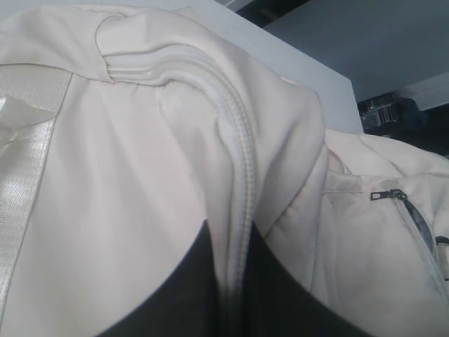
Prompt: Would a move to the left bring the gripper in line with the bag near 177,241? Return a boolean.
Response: true

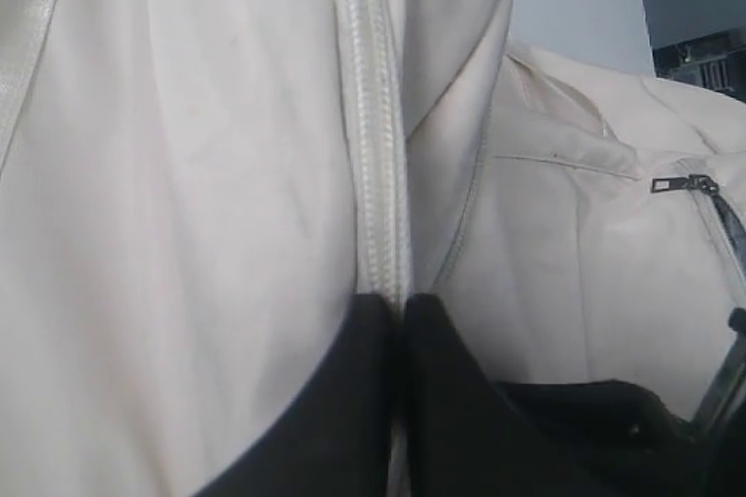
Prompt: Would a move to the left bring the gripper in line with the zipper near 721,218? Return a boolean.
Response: false

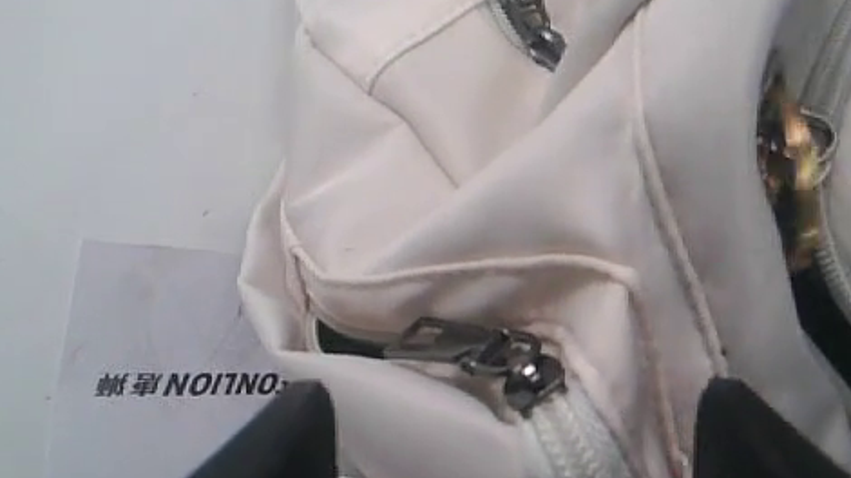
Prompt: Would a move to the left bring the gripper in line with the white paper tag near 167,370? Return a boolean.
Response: true

